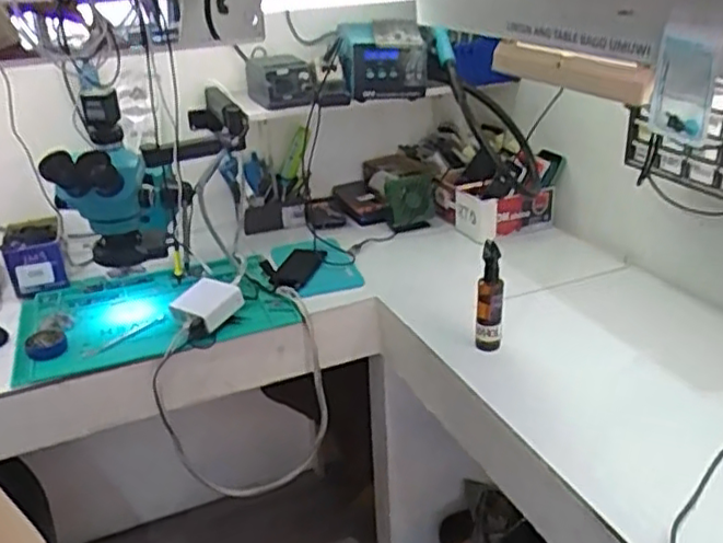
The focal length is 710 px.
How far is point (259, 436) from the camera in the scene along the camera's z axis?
5.656 feet

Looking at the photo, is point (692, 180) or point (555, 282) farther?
point (555, 282)

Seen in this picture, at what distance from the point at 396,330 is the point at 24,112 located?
687mm

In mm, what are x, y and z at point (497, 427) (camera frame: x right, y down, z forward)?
(177, 204, 925)

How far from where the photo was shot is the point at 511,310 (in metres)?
1.115

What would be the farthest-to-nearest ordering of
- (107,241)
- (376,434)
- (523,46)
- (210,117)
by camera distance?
(376,434) → (210,117) → (107,241) → (523,46)

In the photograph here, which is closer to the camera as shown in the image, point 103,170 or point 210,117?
point 103,170

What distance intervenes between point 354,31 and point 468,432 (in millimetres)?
675

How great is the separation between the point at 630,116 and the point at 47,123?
880 mm

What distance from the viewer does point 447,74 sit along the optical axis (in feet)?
3.735

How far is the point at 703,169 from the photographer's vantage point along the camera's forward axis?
3.142 feet

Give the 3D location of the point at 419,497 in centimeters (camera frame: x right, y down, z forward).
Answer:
(11.4, 44.4, 138.8)

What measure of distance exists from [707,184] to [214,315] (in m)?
0.759

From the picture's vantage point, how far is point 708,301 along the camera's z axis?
1.164 meters

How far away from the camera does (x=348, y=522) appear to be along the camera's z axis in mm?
1656

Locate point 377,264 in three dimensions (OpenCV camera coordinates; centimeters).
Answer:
(3.0, -1.3, 130.8)

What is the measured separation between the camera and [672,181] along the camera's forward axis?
100.6 cm

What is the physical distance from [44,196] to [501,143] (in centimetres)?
80.3

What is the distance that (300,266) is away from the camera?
132.1 centimetres

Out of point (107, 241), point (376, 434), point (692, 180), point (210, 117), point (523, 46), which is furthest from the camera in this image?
point (376, 434)

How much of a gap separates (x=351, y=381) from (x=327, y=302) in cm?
19.1

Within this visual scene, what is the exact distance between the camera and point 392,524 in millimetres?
1474

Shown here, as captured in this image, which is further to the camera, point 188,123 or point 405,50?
point 188,123
